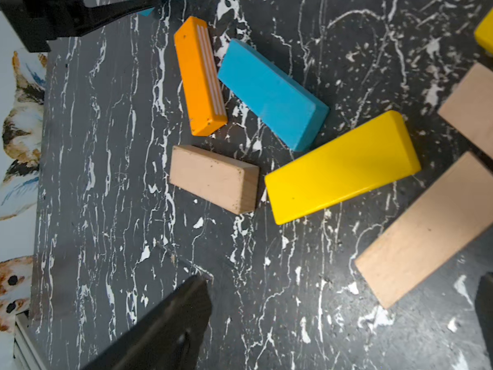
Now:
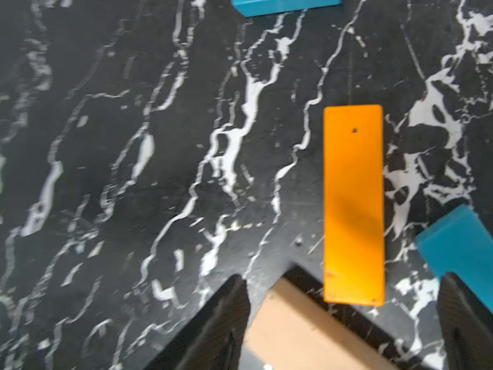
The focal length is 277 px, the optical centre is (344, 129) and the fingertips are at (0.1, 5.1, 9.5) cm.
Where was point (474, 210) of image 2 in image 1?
[252, 43]
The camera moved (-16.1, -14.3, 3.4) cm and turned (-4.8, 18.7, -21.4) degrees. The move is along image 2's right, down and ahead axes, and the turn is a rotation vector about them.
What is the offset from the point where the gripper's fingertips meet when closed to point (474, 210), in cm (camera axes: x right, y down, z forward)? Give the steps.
Same point in image 1: (252, 43)
Lens distortion: small
Corrected for the turn = (252, 43) rotated by (4.8, -18.7, 21.4) degrees = (186, -52)
Parallax in x = 186 - 474 = -288 px
Pixels from centre = 186 - 344 = -158 px
Depth = (focal length × move right - pixels from centre × move ahead) / parallax = (277 × (-16.1) - (-158) × 3.4) / (-288) = (-4459.7 - (-537.2)) / (-288) = -3922.5 / (-288) = 13.6 cm
Right of the camera ≈ 6.4 cm
Down from the camera ≈ 3.7 cm
Offset = (right, down, depth) - fingertips = (6.4, 3.7, 13.6) - (0.1, 5.1, 9.5) = (6.3, -1.4, 4.1) cm
Would the fingertips close on that exact spot? no
